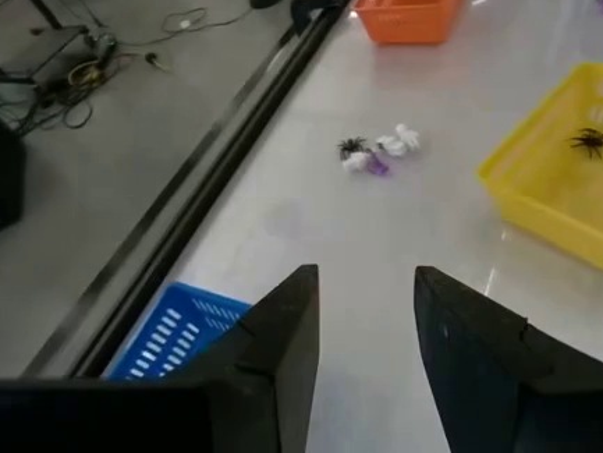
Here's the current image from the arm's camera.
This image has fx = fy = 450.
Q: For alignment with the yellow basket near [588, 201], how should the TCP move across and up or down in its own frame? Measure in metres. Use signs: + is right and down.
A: [0.194, 0.060]
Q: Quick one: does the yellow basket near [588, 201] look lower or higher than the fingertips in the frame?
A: higher
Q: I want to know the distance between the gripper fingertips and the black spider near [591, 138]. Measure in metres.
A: 0.355
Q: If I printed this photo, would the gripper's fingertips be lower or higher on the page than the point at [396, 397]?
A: higher
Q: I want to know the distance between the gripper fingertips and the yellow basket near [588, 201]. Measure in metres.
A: 0.312
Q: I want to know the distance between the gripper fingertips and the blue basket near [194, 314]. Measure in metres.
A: 0.291
